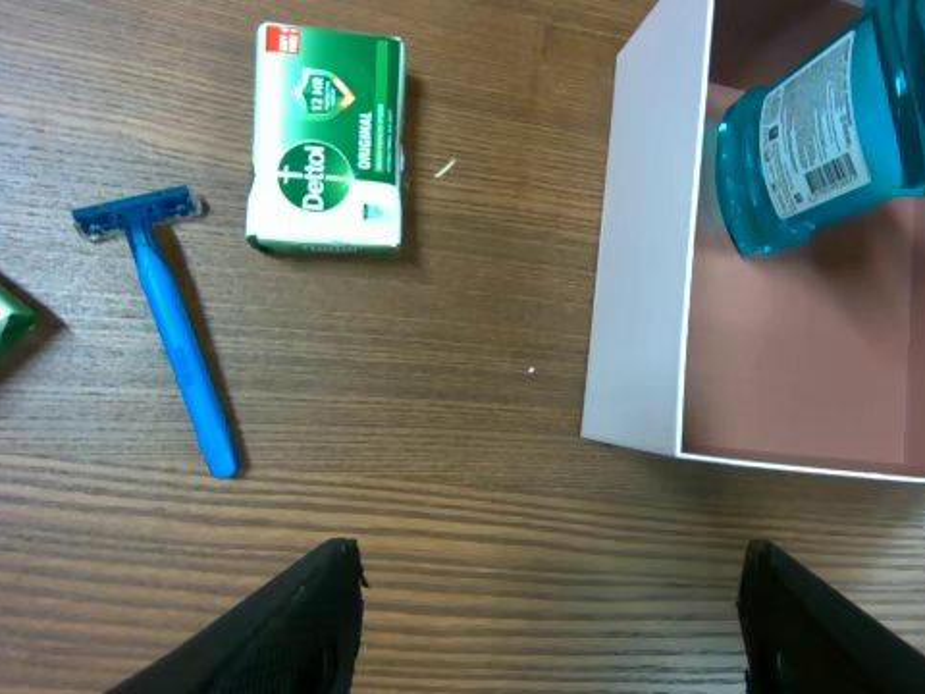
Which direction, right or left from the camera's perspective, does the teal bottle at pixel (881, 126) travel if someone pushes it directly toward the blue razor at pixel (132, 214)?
Left
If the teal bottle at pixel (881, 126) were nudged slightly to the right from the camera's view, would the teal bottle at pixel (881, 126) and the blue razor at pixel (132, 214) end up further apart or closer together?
Further apart
